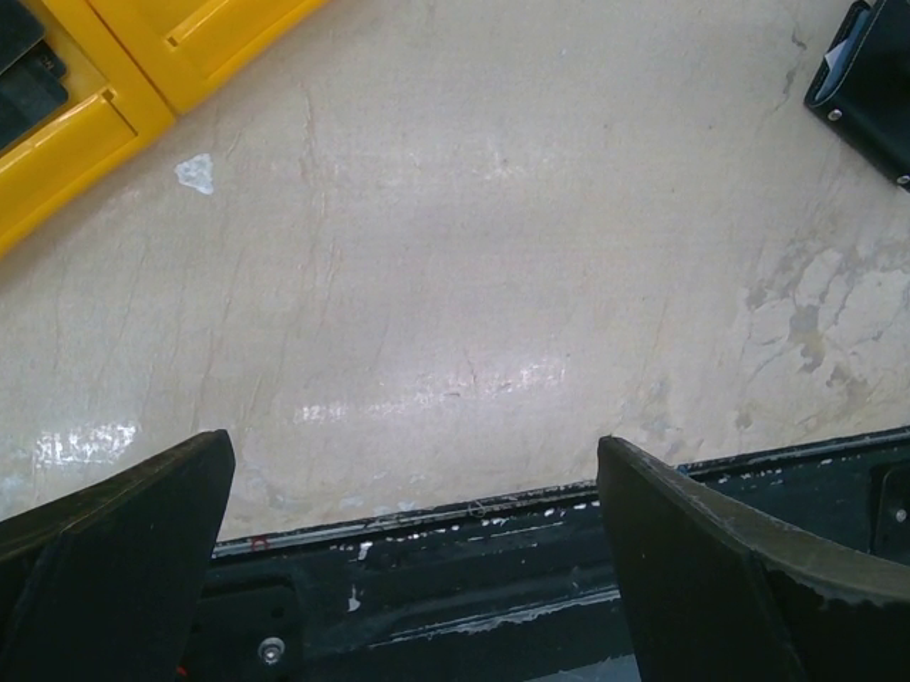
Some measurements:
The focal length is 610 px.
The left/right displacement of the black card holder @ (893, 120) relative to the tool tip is 27.7 cm to the right.
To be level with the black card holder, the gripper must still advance 25.9 cm.
